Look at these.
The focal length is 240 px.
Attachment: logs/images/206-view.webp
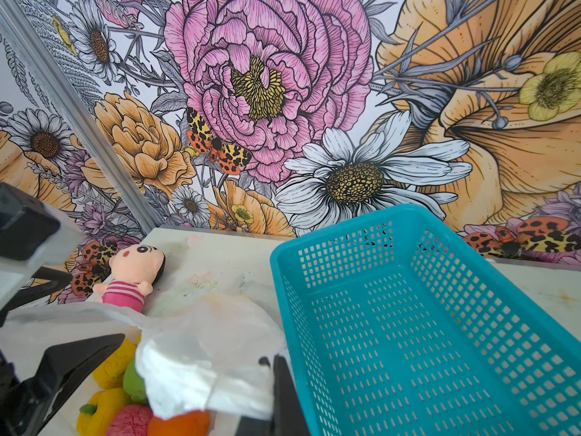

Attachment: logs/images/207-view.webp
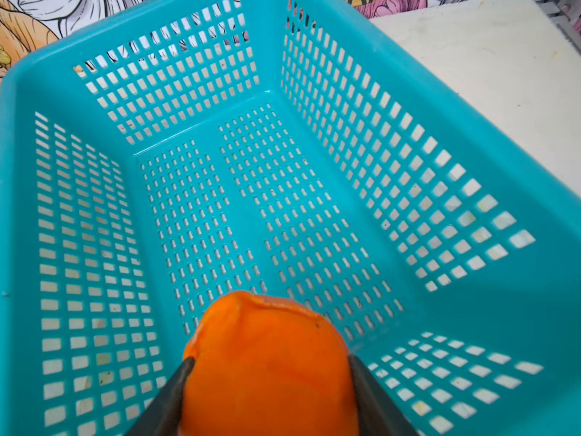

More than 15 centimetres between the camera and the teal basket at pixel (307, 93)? Yes
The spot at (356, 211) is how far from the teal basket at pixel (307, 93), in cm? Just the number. 12.1
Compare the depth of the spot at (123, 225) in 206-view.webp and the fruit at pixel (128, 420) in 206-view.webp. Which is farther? spot at (123, 225) in 206-view.webp
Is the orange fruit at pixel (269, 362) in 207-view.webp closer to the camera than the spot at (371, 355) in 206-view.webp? Yes
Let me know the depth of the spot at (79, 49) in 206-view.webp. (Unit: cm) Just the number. 47.1
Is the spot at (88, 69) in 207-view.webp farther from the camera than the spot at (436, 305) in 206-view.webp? No
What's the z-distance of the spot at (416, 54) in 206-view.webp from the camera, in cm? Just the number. 32.8
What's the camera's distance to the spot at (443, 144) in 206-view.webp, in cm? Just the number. 38.0
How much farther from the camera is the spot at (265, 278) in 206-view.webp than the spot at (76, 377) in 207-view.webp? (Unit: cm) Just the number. 37.3
